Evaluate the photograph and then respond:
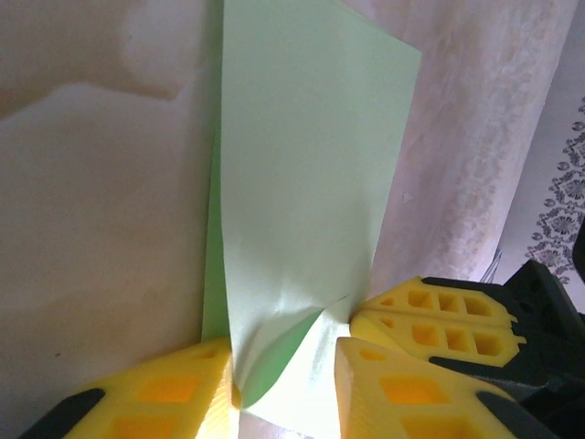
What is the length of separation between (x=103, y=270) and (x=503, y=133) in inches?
13.86

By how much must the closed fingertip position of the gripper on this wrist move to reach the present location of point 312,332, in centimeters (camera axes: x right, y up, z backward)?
(0.9, -0.7, -4.0)

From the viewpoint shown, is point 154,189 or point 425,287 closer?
point 154,189

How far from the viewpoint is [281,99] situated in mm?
86

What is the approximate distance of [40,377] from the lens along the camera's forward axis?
6.2cm

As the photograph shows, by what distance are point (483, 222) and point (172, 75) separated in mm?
391

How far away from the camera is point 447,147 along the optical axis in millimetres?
202

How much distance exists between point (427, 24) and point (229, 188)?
10.8cm

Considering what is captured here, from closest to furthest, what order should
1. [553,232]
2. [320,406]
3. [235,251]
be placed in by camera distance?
[235,251] < [320,406] < [553,232]

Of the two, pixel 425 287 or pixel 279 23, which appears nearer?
pixel 279 23

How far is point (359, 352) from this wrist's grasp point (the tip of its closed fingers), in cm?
2.1

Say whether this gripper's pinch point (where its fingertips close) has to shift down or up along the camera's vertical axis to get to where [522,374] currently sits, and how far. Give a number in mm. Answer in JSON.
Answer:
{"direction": "down", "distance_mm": 21}

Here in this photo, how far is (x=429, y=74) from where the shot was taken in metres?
0.15

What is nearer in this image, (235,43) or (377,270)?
(235,43)

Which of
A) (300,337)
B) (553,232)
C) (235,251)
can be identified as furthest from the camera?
(553,232)

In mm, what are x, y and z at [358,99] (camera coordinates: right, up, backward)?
(23, 39, -114)

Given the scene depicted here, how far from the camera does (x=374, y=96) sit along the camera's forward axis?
120mm

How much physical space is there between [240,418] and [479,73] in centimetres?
21.6

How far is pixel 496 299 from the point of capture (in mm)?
159

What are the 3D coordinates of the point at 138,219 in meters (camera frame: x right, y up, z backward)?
(-0.028, 0.000, -0.067)

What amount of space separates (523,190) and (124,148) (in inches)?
26.02

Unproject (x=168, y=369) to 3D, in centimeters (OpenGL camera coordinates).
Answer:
(-2.4, -3.0, -7.2)

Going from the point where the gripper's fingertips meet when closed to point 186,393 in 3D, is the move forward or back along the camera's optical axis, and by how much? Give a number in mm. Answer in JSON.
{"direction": "back", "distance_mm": 21}

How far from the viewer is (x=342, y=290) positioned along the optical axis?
147mm

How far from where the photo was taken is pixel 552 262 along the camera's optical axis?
58.3 centimetres

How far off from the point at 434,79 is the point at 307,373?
0.443 feet

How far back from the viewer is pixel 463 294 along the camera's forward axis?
16.1 centimetres
